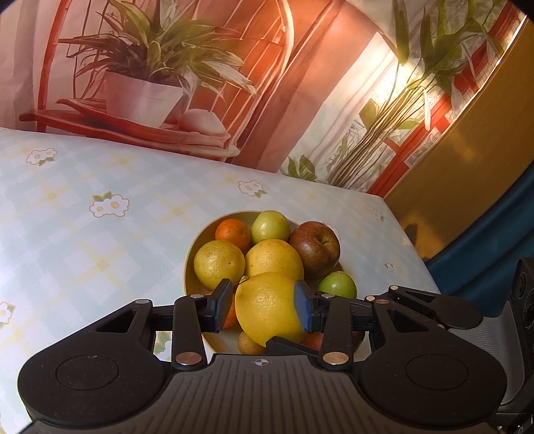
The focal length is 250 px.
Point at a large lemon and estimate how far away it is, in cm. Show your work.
Pixel: (269, 255)
Edges: (246, 256), (301, 261)
Size in pixels = √((301 - 246)² + (261 - 256)²) = 55 px
Real size ≈ 5.1 cm
Distance from the camera = focal length · real size / size in pixels = 250 · 5.1 / 55 = 23.2 cm
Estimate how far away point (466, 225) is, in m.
0.637
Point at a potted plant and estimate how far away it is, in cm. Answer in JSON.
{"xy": [154, 60], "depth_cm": 29.5}
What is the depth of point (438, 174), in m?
0.606
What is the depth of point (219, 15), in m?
0.261
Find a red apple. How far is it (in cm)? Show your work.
Pixel: (316, 243)
Edges: (304, 222), (328, 273)
Size in pixels = √((328 - 304)² + (273 - 222)²) = 56 px
Real size ≈ 6.0 cm
Distance from the camera = focal length · real size / size in pixels = 250 · 6.0 / 56 = 26.8 cm
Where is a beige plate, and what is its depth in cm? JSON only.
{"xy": [225, 341], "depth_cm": 19.7}
